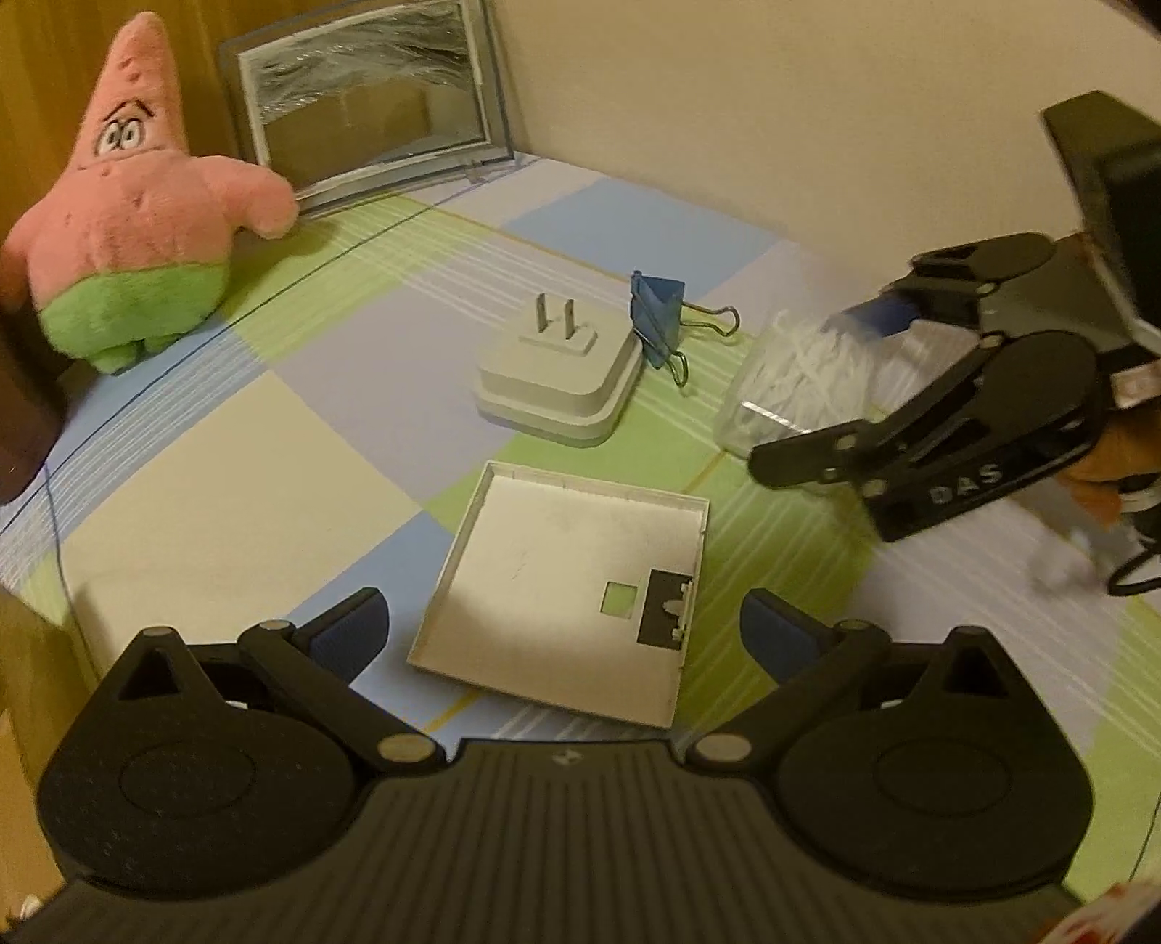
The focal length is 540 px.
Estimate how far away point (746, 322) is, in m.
0.26
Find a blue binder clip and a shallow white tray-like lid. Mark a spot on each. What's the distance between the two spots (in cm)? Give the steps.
Blue binder clip: pixel (659, 300), depth ~ 22.4 cm
Shallow white tray-like lid: pixel (566, 591), depth ~ 18.1 cm
Gap in the image plane ~ 12.0 cm
Depth gap = 22.4 - 18.1 = 4.3 cm
Straight-line distance = sqrt(gap in the image plane**2 + depth gap**2) = sqrt(12.0**2 + 4.3**2) = 12.7 cm
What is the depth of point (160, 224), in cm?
22.8
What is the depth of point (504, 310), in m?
0.28
